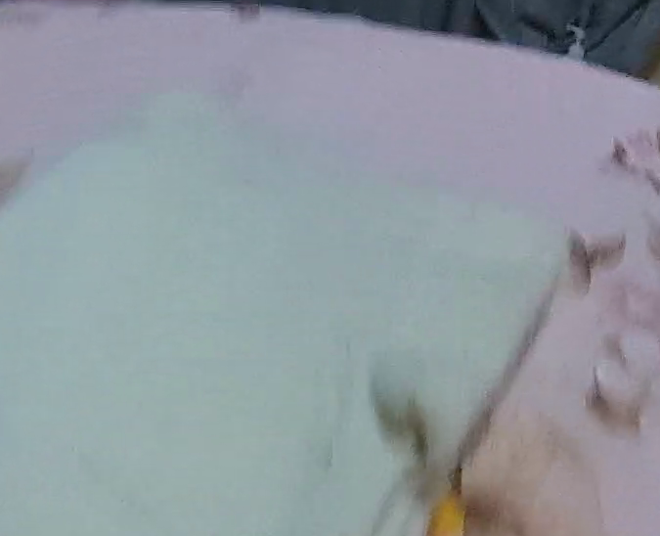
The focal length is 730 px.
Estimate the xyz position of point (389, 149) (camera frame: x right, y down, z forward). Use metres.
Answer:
(0.032, -0.062, 0.376)

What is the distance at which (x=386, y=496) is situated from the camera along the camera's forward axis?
0.170 meters

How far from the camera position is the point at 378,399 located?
18.6 centimetres

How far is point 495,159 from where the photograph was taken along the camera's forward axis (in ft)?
1.252

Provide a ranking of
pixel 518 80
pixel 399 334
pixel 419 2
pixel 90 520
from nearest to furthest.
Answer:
pixel 90 520 < pixel 399 334 < pixel 518 80 < pixel 419 2

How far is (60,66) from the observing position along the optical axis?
45.1 cm

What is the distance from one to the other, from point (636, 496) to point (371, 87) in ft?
0.973

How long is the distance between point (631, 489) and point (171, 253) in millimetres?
164

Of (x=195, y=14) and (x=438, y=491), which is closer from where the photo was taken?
(x=438, y=491)

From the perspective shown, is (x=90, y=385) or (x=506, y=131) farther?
(x=506, y=131)

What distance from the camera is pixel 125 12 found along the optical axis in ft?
1.762

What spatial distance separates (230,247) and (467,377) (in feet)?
0.272

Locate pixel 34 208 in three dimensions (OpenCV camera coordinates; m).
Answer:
(-0.102, -0.024, 0.241)

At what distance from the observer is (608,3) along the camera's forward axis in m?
1.355

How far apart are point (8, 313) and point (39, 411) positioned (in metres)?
0.041

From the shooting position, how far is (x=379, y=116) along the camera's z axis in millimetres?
406

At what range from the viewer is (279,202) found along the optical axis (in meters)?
0.247

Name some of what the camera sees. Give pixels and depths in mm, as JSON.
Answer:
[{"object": "garment", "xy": [193, 352], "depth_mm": 192}, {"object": "small yellow tag", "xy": [447, 518], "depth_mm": 193}]
